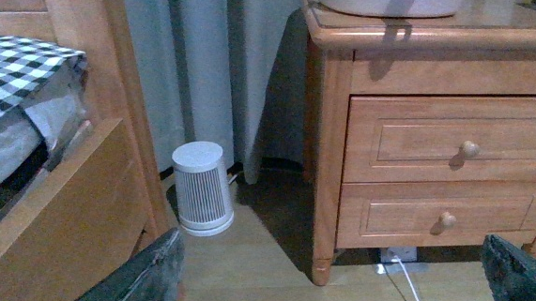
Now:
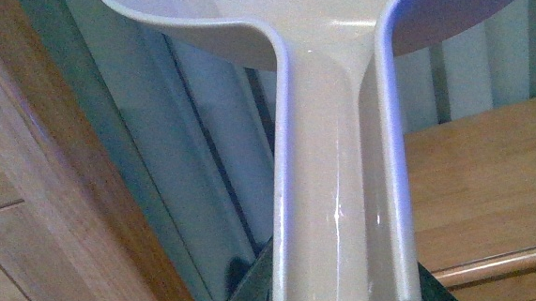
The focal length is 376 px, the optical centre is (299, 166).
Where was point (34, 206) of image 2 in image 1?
out of view
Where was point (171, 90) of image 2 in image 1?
out of view
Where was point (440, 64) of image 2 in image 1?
hidden
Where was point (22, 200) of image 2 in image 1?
out of view
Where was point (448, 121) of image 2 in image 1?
hidden
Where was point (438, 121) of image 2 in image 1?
hidden
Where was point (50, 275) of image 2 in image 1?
out of view
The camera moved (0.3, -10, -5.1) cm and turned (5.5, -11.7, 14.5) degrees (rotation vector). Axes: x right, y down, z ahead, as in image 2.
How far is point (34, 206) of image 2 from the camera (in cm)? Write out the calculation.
Same point in image 1: out of view, so can't triangulate
Depth by eye ≈ 34.5 cm
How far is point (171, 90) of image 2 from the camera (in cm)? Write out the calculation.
Same point in image 1: out of view, so can't triangulate
Depth by eye ≈ 72.5 cm
